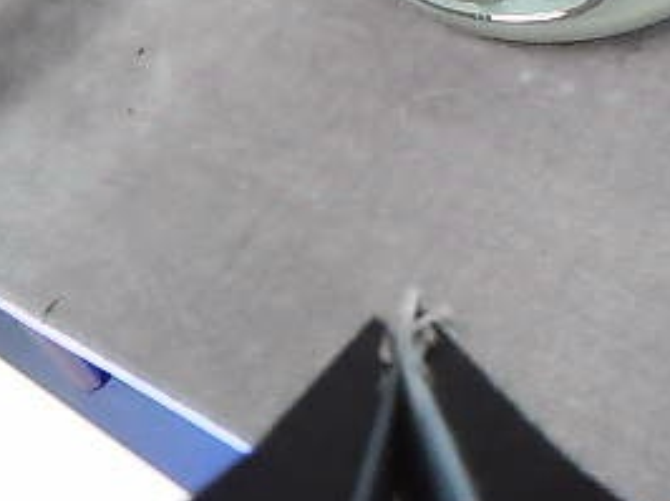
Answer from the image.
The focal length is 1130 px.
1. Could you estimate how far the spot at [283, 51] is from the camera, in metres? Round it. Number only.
0.60
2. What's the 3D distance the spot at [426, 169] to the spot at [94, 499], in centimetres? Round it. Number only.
21
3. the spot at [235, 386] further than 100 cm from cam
No
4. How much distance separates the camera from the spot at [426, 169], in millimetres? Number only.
539
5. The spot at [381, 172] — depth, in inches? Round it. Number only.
22
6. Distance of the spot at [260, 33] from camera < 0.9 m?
Yes
